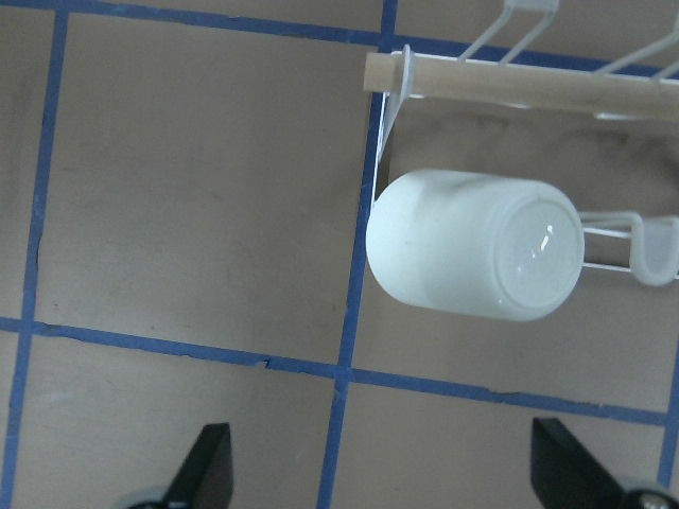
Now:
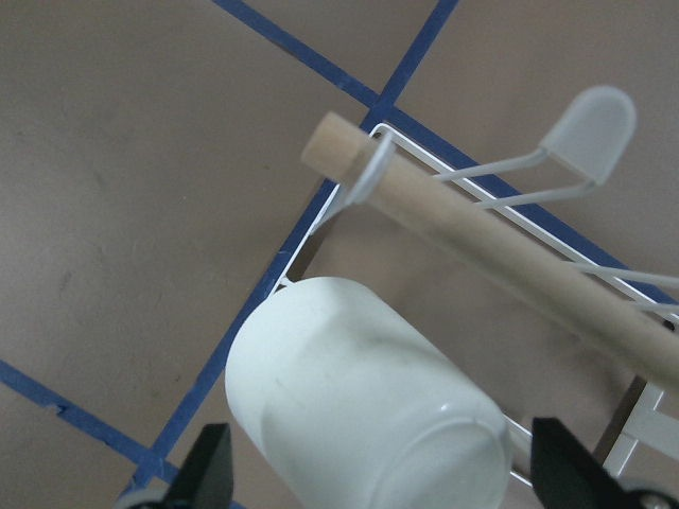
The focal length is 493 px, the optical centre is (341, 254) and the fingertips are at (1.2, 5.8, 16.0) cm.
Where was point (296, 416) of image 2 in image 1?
[428, 252]
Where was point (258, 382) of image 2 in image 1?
[394, 250]
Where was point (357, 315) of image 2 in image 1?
[438, 180]
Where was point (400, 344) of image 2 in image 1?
[474, 180]
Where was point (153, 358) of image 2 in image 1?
[311, 302]
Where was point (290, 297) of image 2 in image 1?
[388, 194]
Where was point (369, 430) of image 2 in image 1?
[475, 230]
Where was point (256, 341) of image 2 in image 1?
[381, 227]
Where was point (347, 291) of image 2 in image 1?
[424, 172]
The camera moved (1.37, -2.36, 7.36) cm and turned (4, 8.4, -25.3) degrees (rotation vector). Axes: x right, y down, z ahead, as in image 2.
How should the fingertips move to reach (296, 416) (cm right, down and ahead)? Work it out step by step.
Match in image 1: (428, 252)
Lens distortion: small
Without the rotation = (428, 252) rotated by (-4, -8.4, 25.3) degrees = (342, 307)
Parallax in y = 307 - 416 = -109 px
Pixels from centre = 307 - 254 = 53 px
Depth = (focal length * move down - pixels from centre * move ahead) / parallax = (493 * (-2.36) - 53 * 7.36) / (-109) = (-1163.48 - 390.08) / (-109) = -1553.56 / (-109) = 14.3 cm
Right of the camera = (x - centre x) * depth / focal length = (296 - 341) * 14.3 / 493 = -1.3 cm
Down from the camera = (y - centre y) * depth / focal length = (416 - 254) * 14.3 / 493 = 4.7 cm
Offset = (right, down, depth) - fingertips = (-1.3, 4.7, 14.3) - (1.2, 5.8, 16.0) = (-2.5, -1.1, -1.7) cm
Between the fingers? maybe
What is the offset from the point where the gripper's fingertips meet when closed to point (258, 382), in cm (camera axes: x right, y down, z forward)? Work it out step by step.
Match in image 1: (394, 250)
Lens distortion: small
Without the rotation = (394, 250) rotated by (-4, -8.4, 25.3) degrees = (313, 291)
Parallax in y = 291 - 382 = -91 px
Pixels from centre = 291 - 254 = 37 px
Depth = (focal length * move down - pixels from centre * move ahead) / parallax = (493 * (-2.36) - 37 * 7.36) / (-91) = (-1163.48 - 272.32) / (-91) = -1435.8 / (-91) = 15.8 cm
Right of the camera = (x - centre x) * depth / focal length = (258 - 341) * 15.8 / 493 = -2.7 cm
Down from the camera = (y - centre y) * depth / focal length = (382 - 254) * 15.8 / 493 = 4.1 cm
Offset = (right, down, depth) - fingertips = (-2.7, 4.1, 15.8) - (1.2, 5.8, 16.0) = (-3.9, -1.7, -0.2) cm
Between the fingers? no
